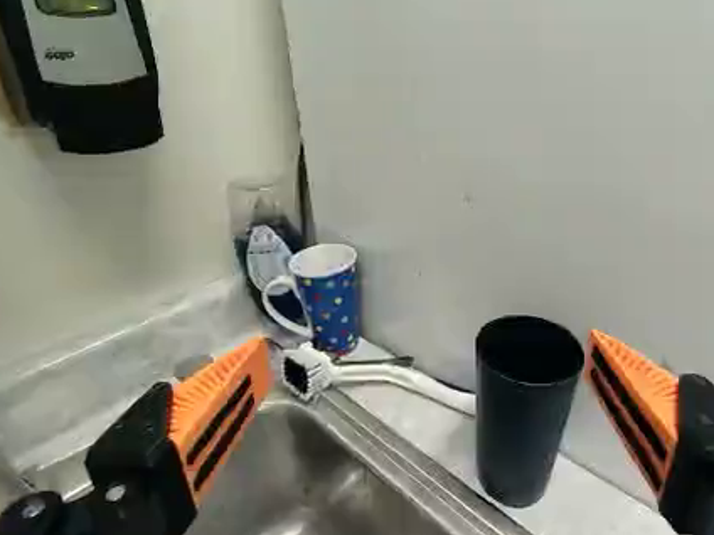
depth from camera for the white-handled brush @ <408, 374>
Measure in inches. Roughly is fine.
20 inches
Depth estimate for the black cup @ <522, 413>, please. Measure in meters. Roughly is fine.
0.31 meters
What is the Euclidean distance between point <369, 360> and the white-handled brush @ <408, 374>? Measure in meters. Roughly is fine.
0.06 meters
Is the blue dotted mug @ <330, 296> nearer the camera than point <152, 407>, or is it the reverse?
Point <152, 407>
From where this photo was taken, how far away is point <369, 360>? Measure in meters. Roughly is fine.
0.56 meters
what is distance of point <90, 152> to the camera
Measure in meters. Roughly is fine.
0.41 meters
